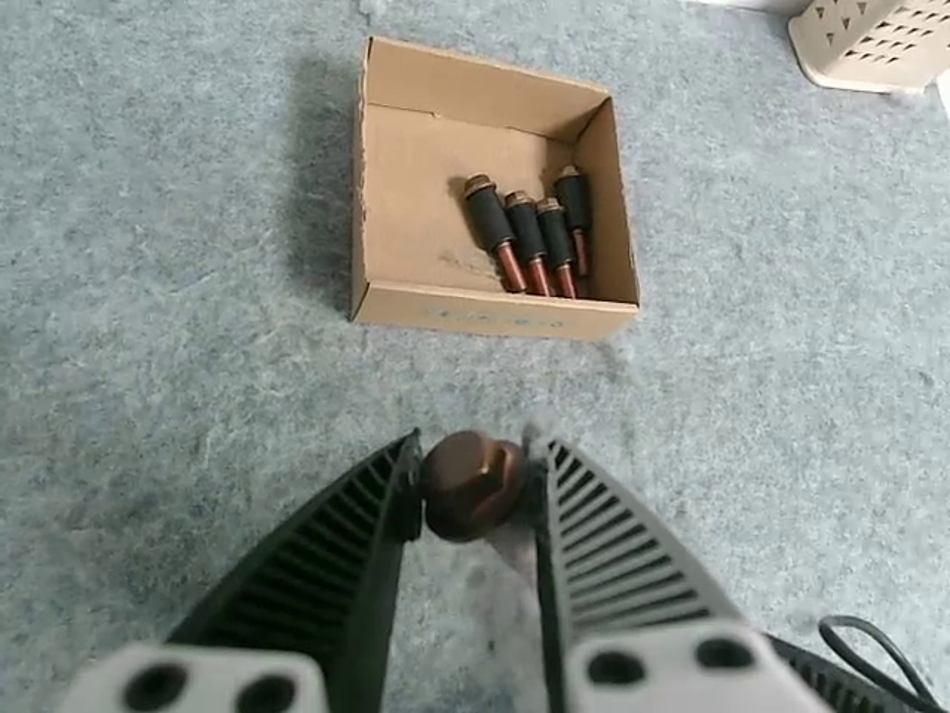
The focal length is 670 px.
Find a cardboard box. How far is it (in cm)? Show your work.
Location: (490, 317)
Opposite edges: (491, 335), (505, 65)
Size in pixels = √((505 - 491)² + (335 - 65)²) = 270 px
Actual size ≈ 16.0 cm
Depth = focal length · actual size / size in pixels = 670 · 16.0 / 270 = 39.7 cm
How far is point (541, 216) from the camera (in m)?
0.41
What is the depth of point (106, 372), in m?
0.32
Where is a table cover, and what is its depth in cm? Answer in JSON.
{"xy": [162, 370], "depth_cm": 32.7}
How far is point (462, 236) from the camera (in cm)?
40.7
